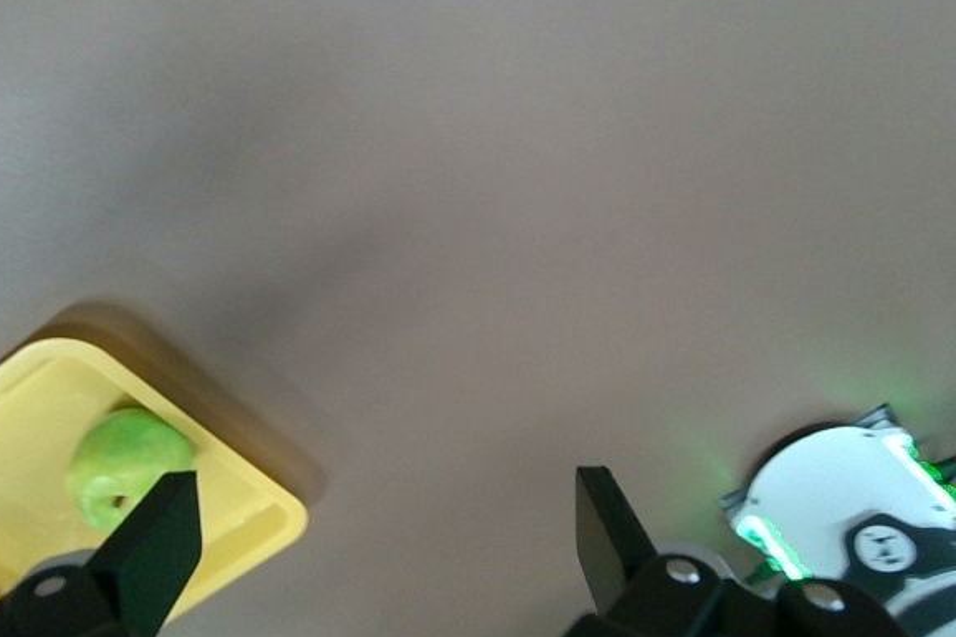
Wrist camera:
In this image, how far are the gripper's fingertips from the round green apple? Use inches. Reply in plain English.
Distance from the claw tips to the round green apple is estimated at 13.1in.
